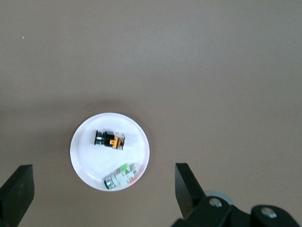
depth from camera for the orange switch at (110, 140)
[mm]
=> 537 mm
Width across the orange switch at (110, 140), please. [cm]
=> 3.3 cm
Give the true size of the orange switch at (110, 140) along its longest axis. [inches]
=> 2.6 in
